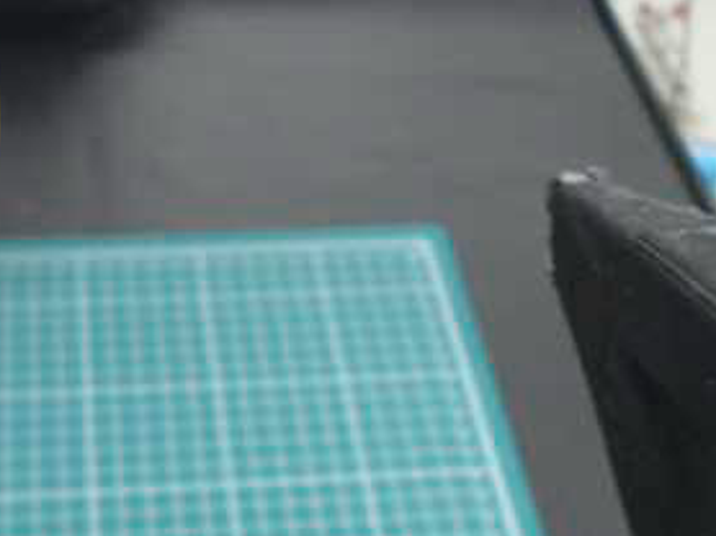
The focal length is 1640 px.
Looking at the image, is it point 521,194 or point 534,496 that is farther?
point 521,194

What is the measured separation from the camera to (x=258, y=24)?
0.829 metres

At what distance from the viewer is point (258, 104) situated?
77.8 cm

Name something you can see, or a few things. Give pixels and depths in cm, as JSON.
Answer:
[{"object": "mat", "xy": [230, 441], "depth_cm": 61.4}]

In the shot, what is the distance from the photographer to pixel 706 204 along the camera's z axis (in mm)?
752

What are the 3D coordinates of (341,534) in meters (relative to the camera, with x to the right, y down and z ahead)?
(-0.006, 0.094, 0.586)

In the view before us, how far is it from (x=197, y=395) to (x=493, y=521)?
0.400 ft

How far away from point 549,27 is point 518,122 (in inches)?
3.53

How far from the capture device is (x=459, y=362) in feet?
2.159

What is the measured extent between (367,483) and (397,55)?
11.21 inches

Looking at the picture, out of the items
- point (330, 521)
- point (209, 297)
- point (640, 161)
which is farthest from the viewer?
point (640, 161)

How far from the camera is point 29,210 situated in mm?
703

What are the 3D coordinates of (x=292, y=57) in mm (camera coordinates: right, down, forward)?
(-33, -104, 809)

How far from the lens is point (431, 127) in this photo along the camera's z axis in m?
0.778

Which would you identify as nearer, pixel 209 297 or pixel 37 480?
pixel 37 480

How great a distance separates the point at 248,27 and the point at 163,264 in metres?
0.187

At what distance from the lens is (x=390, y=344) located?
0.662m

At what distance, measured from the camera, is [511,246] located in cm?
71.8
